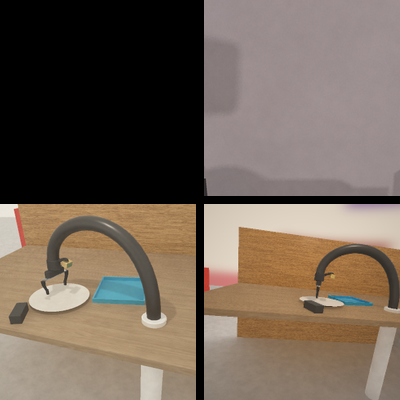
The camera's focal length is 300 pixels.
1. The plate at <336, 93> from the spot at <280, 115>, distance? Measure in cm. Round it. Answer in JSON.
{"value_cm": 3}
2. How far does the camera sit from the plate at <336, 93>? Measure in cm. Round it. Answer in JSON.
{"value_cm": 15}
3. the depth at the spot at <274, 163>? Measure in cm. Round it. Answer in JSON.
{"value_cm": 17}
